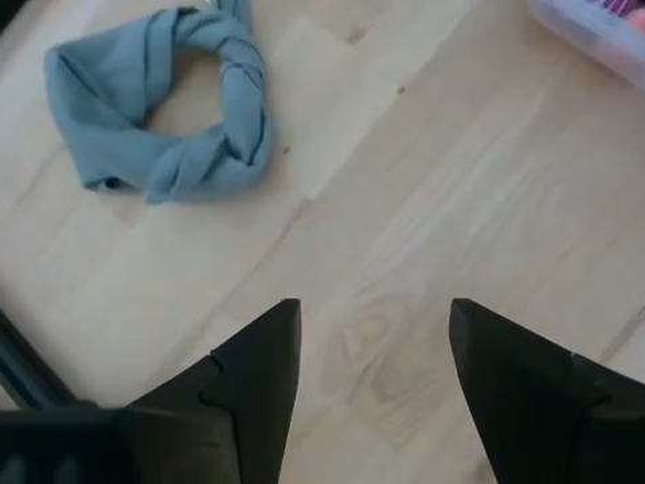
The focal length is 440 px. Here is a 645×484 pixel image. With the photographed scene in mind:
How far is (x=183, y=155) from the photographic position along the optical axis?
0.259 m

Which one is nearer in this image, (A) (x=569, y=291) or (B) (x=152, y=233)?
(A) (x=569, y=291)

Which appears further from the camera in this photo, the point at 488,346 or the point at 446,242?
the point at 446,242

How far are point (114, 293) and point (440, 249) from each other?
225 millimetres

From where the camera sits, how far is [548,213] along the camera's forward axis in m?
0.249

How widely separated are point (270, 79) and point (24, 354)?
0.257 m

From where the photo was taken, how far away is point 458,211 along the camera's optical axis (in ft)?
0.858

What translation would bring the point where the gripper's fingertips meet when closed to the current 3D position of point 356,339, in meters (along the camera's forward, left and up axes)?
(0.158, -0.007, -0.040)

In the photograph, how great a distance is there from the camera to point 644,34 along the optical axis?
7.90 inches

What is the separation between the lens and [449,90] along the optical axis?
27.2cm

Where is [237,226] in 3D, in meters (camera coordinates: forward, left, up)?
(0.295, 0.057, 0.010)

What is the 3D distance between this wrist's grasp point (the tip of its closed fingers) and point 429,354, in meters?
0.161

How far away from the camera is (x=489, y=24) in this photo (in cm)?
27.1

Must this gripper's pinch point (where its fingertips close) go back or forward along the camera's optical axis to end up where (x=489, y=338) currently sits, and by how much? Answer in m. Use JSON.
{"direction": "back", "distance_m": 0.028}

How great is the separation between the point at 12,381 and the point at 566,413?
349 millimetres

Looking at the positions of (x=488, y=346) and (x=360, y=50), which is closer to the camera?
(x=488, y=346)

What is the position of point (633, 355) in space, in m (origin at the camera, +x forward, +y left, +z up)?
(0.229, -0.171, -0.062)

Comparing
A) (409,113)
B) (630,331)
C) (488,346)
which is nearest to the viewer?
(488,346)

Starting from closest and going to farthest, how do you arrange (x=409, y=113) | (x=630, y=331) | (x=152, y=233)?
(x=630, y=331) < (x=409, y=113) < (x=152, y=233)

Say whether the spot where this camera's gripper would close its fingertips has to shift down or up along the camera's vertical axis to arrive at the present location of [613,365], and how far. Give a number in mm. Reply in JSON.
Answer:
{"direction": "down", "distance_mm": 48}

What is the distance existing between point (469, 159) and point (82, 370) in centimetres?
29.8

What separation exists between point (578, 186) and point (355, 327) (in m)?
0.156

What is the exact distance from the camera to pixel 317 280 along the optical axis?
0.909 ft

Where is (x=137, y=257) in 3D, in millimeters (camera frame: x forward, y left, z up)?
(310, 129, -11)

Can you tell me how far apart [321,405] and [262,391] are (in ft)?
0.687

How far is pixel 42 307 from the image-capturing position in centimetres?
32.3

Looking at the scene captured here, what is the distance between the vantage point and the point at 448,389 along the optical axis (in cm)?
25.0
